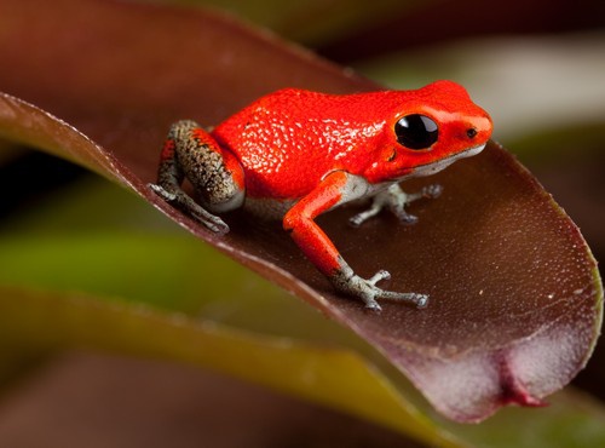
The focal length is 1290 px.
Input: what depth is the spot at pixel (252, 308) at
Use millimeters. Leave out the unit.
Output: 108
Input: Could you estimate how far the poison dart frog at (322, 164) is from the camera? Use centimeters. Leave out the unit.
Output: 9.2
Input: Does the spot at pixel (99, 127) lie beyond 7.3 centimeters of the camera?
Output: yep
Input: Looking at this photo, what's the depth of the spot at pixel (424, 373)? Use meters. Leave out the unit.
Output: 0.073
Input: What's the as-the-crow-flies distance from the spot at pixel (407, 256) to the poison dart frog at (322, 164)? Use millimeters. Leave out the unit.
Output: 12
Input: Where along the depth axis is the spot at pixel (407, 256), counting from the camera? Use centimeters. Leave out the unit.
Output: 8.3
